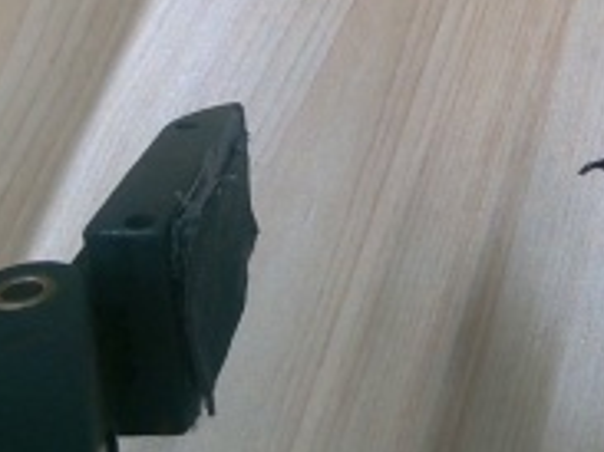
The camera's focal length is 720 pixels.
[request] Say whether the spot at [288, 1] is located less than 250 mm from the camera that shot this. Return a boolean.
[reply] True
[request] For this image, is the spot at [377, 235] less than 77 mm away from the camera? Return a boolean.
[reply] False
[request] Let me know whether the spot at [285, 308] is farther from the camera than 190 mm. Return a boolean.
[reply] False
[request] Is the gap between the camera and the spot at [506, 206] smaller than 100 mm? Return a boolean.
[reply] False
